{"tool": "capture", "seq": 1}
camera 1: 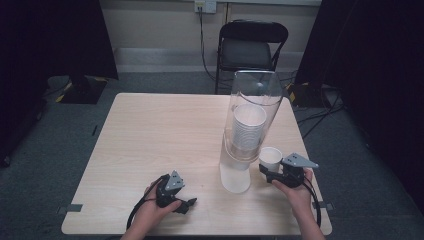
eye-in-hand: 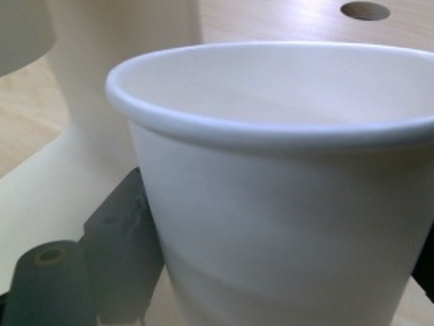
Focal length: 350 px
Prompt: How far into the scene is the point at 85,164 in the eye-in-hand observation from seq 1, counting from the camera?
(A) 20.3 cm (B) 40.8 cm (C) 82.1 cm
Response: A

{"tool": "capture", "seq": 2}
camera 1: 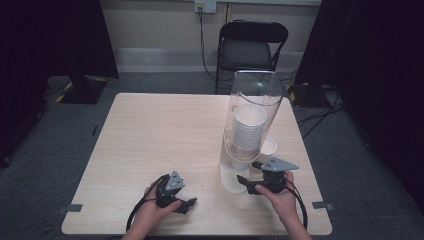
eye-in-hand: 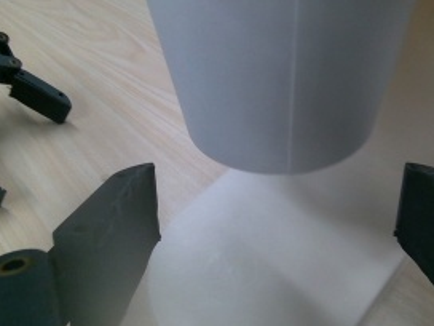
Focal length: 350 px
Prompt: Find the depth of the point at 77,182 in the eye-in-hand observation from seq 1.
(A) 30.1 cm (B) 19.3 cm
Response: B

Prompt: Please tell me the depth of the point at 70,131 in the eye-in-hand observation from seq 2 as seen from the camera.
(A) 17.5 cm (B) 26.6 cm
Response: B

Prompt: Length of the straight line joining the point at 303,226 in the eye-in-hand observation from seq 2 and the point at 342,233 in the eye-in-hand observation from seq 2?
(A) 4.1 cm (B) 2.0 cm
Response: B

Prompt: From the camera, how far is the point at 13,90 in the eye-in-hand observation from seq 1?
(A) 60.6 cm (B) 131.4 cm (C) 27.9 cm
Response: C

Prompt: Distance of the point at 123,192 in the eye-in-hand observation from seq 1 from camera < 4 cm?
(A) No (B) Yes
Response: A

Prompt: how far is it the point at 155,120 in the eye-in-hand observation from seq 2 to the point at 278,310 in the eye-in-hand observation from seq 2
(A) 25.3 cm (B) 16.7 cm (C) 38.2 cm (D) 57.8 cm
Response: B

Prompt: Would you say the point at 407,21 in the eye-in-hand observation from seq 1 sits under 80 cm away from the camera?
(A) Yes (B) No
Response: A

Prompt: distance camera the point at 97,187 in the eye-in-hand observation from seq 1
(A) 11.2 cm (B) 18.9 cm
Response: B

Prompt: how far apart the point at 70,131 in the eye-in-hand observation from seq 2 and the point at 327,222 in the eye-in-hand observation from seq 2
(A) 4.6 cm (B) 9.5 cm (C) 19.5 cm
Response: C

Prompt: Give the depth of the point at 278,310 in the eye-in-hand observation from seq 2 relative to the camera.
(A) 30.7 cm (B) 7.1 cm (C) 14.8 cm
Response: C

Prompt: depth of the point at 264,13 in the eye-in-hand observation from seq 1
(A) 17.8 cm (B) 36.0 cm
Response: B

